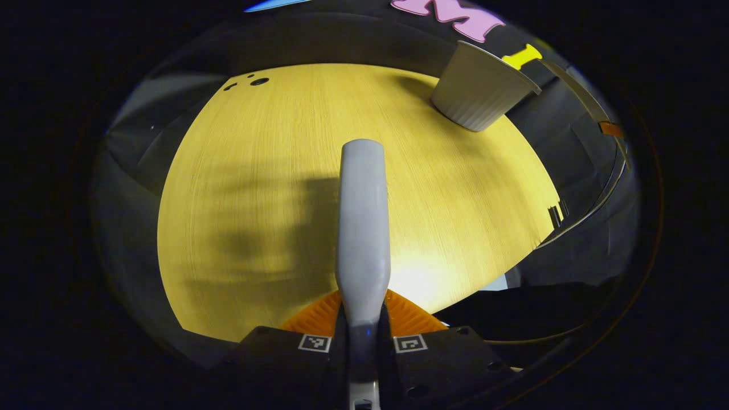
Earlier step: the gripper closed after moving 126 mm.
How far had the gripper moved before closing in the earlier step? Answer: 126 mm
which one is more distant the spot located at column 363, row 228 or the wooden desktop located at column 256, row 188
Reply in plain English. Answer: My answer is the wooden desktop.
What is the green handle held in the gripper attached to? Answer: The handle is grey, not green; its attachment isn't clear.
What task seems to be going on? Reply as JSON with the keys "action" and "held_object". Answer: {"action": "holding or moving an object over a table", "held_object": "long grey handle-like object"}
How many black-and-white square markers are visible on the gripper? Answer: Two
How much distance separates the camera from pixel column 323, row 342 (mm)? Reply in plain English. Answer: That's 60 mm.
What's the spatial distance between the spot located at column 363, row 228 and the wooden desktop located at column 256, row 188 (mm)? Reply in plain English. Answer: Looks like 145 mm.
